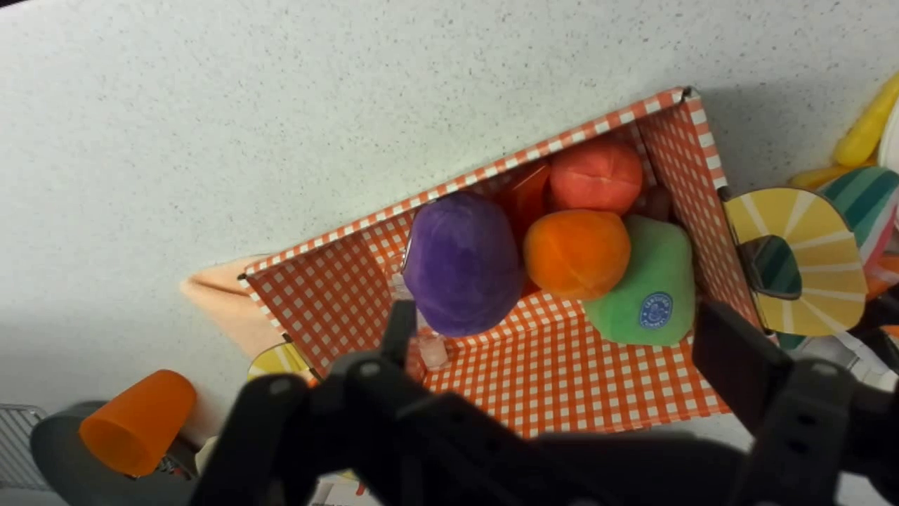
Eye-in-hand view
Test: the orange round toy at [576, 239] width greater than 8 cm? Return a boolean. -> False
Estimate the distance between the camera and the box at [557, 380]. Answer in a sentence. -> That's 35.2 cm.
